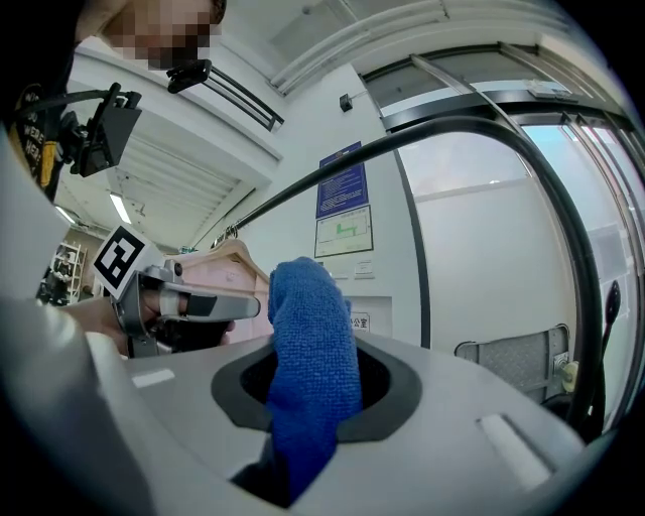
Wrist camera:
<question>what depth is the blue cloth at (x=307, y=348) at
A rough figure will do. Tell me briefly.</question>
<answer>From where the picture was taken, the blue cloth at (x=307, y=348) is about 6cm away.</answer>
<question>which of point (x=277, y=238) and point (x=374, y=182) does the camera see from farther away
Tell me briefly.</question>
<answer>Of point (x=277, y=238) and point (x=374, y=182), the more remote from the camera is point (x=277, y=238).</answer>
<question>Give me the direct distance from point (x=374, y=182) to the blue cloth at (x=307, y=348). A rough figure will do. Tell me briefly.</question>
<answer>The distance separating point (x=374, y=182) and the blue cloth at (x=307, y=348) is roughly 73cm.</answer>
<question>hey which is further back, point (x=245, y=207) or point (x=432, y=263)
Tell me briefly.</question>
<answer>Between point (x=245, y=207) and point (x=432, y=263), the one lying at greater depth is point (x=245, y=207).</answer>
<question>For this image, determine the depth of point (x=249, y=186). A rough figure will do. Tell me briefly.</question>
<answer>In camera coordinates, point (x=249, y=186) has a depth of 155cm.</answer>
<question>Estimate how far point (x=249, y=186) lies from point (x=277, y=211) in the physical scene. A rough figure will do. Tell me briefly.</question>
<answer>The vector from point (x=277, y=211) to point (x=249, y=186) has a length of 82cm.</answer>
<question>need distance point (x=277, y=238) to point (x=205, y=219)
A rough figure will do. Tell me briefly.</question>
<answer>A string stretched from point (x=277, y=238) to point (x=205, y=219) would measure 253cm.</answer>
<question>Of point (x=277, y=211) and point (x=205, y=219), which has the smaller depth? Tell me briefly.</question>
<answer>Checking point (x=277, y=211) against point (x=205, y=219), the one with less depth is point (x=277, y=211).</answer>
